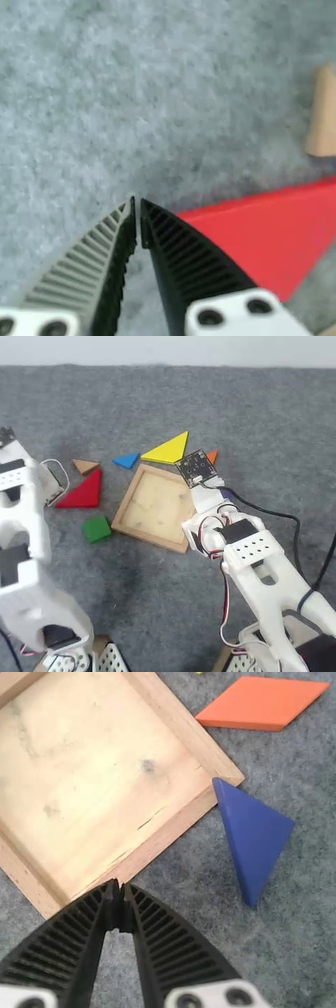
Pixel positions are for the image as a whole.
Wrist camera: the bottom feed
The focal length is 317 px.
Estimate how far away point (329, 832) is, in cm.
17.3
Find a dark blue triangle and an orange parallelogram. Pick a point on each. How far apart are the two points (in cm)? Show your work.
Dark blue triangle: pixel (251, 837), depth ~ 16.1 cm
Orange parallelogram: pixel (262, 702), depth ~ 17.0 cm
Offset in the image plane ~ 7.2 cm
Depth offset = 17.0 - 16.1 = 0.9 cm
Total distance = sqrt(offset in the image plane**2 + depth offset**2) = sqrt(7.2**2 + 0.9**2) = 7.3 cm
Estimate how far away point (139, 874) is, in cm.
16.9
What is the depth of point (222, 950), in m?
0.167
